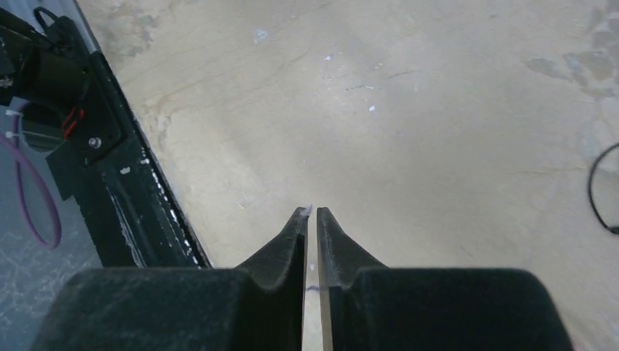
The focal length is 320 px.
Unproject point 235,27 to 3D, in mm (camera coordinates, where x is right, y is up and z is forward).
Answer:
(-91, 173, 357)

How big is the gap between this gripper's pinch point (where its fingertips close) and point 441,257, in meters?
0.183

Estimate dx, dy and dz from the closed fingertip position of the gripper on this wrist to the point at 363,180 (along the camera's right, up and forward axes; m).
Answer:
(0.048, 0.016, 0.156)

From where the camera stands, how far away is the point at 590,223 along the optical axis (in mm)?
256

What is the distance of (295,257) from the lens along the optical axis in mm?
89

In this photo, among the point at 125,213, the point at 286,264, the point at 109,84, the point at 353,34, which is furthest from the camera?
the point at 109,84

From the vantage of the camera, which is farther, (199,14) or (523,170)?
(199,14)

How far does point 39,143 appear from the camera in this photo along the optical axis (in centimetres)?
40.0

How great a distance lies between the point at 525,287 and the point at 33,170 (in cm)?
53.5

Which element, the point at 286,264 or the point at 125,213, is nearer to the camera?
the point at 286,264

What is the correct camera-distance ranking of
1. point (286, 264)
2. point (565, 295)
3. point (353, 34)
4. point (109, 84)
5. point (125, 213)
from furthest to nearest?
point (109, 84), point (125, 213), point (353, 34), point (565, 295), point (286, 264)

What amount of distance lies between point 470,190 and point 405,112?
93 millimetres

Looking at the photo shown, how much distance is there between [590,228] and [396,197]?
15.6cm

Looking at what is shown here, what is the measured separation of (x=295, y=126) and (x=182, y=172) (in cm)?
14.0

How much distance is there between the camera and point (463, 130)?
0.287m

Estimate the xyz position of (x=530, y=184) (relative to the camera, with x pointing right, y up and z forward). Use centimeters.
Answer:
(18.4, -0.3, 26.9)

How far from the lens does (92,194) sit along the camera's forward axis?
0.378m

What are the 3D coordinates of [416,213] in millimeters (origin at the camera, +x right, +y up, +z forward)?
(93, -30, 291)

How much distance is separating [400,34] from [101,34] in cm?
37.8

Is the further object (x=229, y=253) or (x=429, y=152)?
(x=229, y=253)

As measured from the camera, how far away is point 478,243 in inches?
10.85

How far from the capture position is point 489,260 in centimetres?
27.2

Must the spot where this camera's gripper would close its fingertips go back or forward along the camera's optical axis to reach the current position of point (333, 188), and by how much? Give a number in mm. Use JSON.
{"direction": "forward", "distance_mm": 163}

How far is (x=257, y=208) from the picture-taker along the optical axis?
1.087ft

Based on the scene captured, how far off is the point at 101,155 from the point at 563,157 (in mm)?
480

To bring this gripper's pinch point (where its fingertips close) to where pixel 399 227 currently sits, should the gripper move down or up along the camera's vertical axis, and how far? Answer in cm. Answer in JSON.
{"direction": "down", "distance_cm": 2.8}

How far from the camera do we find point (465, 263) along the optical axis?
27.7 cm
